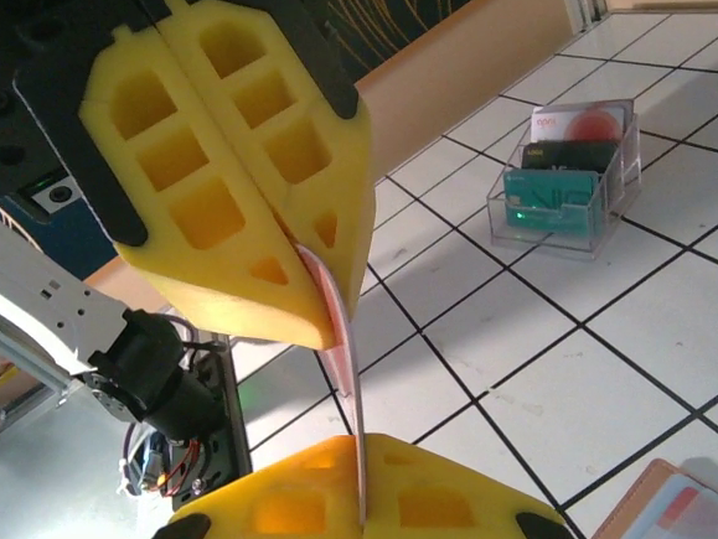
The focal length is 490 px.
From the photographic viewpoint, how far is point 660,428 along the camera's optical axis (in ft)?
0.973

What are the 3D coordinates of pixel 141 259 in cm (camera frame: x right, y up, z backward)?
(-3.7, 0.2, -8.2)

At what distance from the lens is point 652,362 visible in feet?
1.075

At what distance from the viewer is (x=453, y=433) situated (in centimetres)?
36.5

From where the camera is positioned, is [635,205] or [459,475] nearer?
[459,475]

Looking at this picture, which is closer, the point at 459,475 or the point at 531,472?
the point at 459,475

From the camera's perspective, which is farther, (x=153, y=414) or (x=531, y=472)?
(x=153, y=414)

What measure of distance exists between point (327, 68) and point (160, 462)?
50.9 centimetres

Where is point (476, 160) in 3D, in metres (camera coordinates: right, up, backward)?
(0.147, 0.136, -0.618)

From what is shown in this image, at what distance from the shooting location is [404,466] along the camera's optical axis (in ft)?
0.249

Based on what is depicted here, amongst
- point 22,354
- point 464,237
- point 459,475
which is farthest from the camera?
point 22,354

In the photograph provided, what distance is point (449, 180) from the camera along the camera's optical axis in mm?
619

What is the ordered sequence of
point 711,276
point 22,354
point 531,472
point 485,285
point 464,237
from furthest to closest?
point 22,354
point 464,237
point 485,285
point 711,276
point 531,472

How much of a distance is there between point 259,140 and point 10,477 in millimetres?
796

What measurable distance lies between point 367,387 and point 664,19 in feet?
1.970

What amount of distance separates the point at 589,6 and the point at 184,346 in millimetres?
772

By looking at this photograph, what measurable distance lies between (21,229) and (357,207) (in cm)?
73.3

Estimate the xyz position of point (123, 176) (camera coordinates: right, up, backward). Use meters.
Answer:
(-0.041, 0.016, -0.083)

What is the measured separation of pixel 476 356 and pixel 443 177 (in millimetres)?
295

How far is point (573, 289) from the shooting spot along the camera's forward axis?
0.403 metres

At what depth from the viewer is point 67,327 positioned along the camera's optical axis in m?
0.399

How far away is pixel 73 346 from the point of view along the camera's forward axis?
0.397 meters

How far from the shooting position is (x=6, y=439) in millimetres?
742
